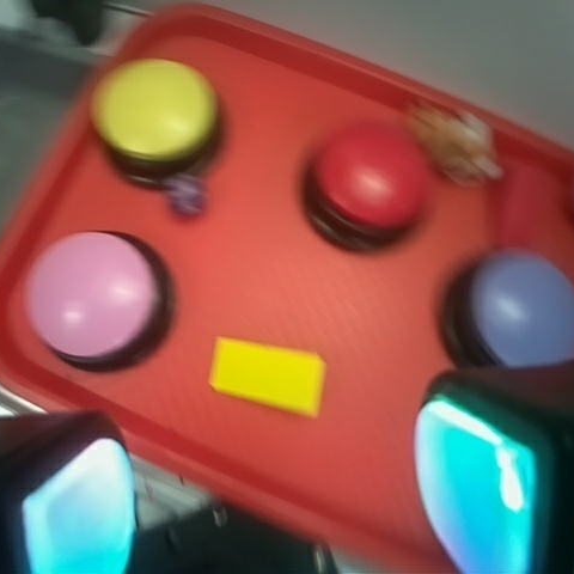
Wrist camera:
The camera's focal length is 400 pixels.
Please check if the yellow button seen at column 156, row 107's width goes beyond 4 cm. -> Yes
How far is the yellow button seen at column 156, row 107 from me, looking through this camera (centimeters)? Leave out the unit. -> 23.4
